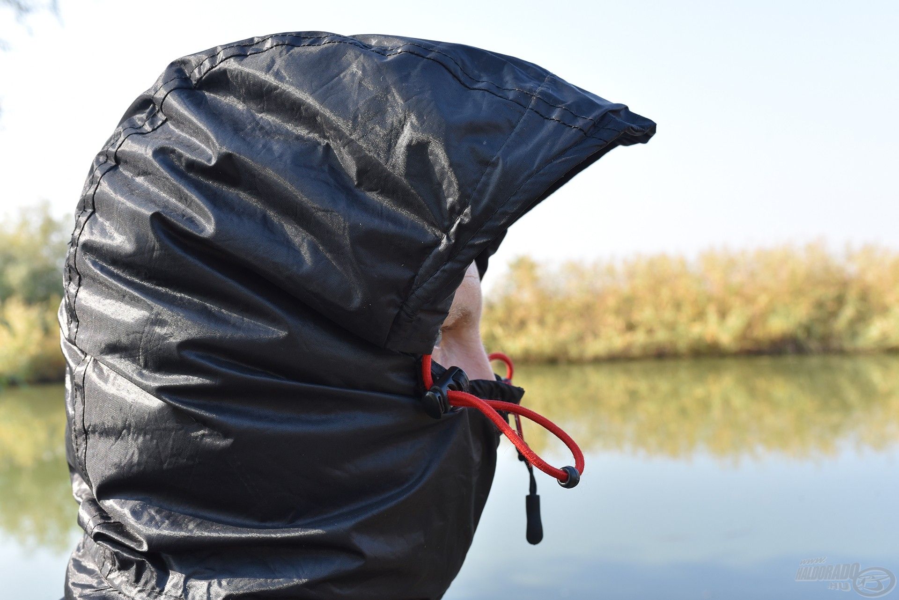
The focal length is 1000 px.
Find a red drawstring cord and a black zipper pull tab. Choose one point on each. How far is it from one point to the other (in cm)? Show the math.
Red drawstring cord: at (504, 426), depth ≈ 50.0 cm
Black zipper pull tab: at (532, 508), depth ≈ 58.6 cm
Offset across the image ≈ 6.3 cm
Depth offset = 58.6 - 50.0 = 8.6 cm
Straight-line distance = √(offset across the image² + depth offset²) = √(6.3² + 8.6²) = 10.7 cm
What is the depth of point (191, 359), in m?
0.471
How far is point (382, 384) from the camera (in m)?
0.493
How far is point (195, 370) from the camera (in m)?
0.473
